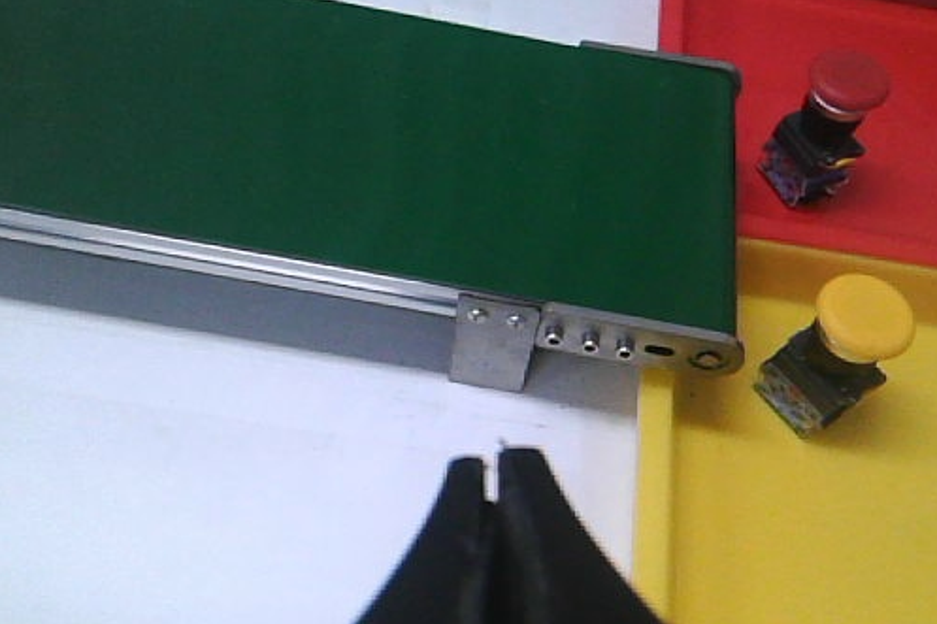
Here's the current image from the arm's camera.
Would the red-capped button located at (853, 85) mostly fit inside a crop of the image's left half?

No

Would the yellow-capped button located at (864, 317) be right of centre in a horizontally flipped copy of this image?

No

